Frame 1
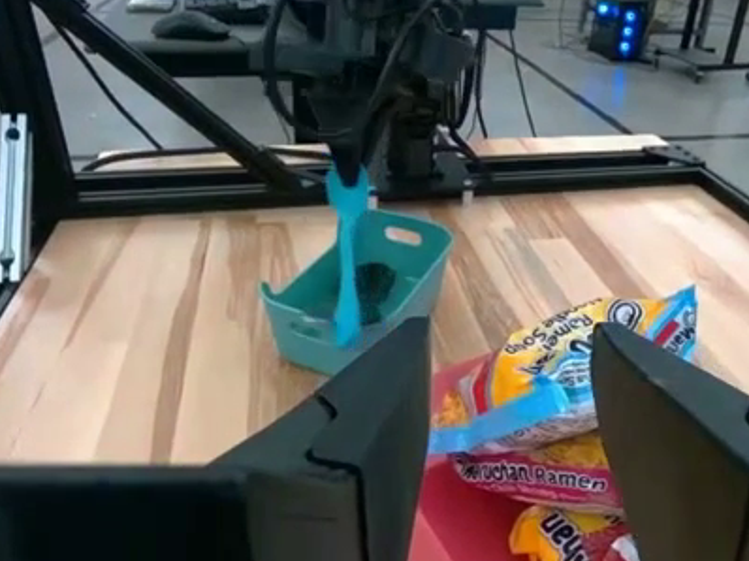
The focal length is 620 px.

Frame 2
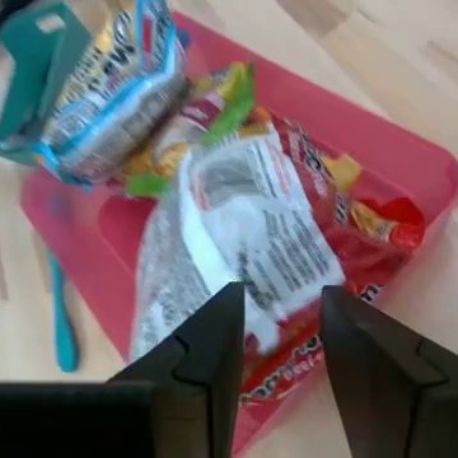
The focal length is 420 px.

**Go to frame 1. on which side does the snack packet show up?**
Right

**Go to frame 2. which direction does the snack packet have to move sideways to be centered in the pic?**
Right

